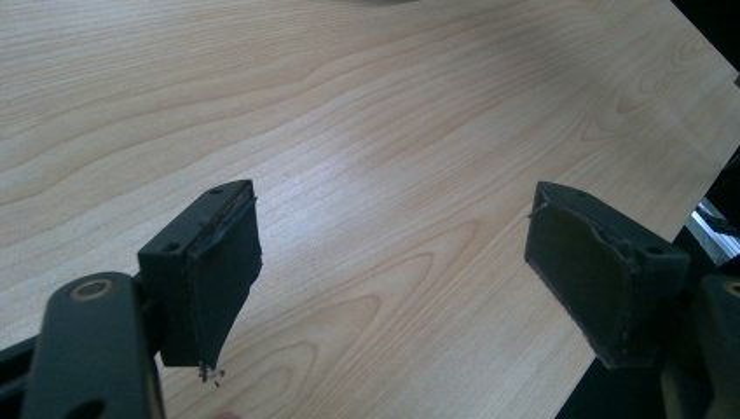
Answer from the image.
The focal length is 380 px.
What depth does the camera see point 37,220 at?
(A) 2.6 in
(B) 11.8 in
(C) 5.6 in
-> C
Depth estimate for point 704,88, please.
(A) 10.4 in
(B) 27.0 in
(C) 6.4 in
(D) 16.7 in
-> D
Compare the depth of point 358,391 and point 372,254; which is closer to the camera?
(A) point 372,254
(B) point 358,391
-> B
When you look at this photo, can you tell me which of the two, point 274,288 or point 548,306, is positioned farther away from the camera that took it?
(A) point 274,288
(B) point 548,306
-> B
